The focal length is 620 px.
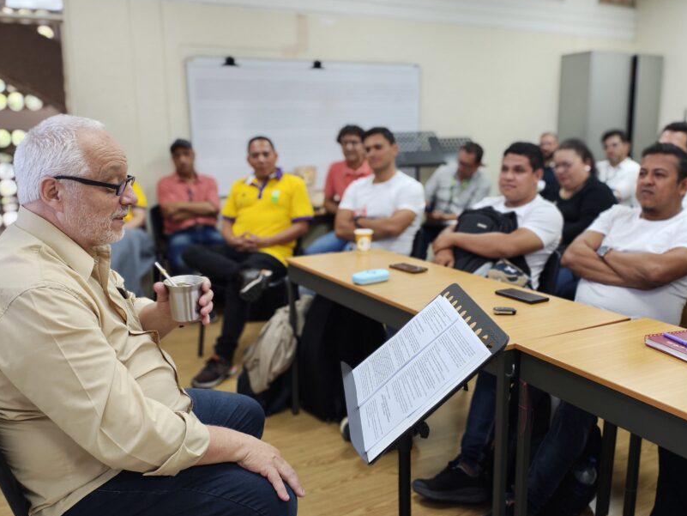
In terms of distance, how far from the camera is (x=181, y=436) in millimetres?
1211

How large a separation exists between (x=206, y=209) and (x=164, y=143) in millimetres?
770

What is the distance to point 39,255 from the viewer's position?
120 centimetres

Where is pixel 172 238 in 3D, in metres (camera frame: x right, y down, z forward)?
(-1.24, -0.14, 4.56)

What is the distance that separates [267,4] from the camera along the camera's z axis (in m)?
5.19

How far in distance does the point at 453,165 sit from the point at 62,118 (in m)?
4.21

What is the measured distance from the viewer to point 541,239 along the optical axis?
2677 millimetres

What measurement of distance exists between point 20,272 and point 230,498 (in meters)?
0.60

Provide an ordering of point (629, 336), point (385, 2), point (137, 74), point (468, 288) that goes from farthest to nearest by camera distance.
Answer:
point (385, 2) → point (137, 74) → point (468, 288) → point (629, 336)

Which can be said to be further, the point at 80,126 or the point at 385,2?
the point at 385,2

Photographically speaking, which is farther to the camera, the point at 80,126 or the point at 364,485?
the point at 364,485

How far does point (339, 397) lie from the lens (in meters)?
2.81

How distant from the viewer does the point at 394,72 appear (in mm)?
5777

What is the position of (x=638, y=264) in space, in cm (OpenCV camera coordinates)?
(108, 3, 226)

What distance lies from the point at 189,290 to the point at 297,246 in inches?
105

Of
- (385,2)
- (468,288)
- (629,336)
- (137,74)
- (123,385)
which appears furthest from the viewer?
(385,2)

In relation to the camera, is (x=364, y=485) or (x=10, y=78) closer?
(x=364, y=485)

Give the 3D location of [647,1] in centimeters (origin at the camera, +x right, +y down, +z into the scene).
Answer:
(341, -286, 703)

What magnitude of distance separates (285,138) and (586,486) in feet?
13.2

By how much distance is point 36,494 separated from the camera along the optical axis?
4.01ft

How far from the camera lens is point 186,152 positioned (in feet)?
15.1

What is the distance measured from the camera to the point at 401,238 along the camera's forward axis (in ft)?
11.3

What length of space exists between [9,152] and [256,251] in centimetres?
238
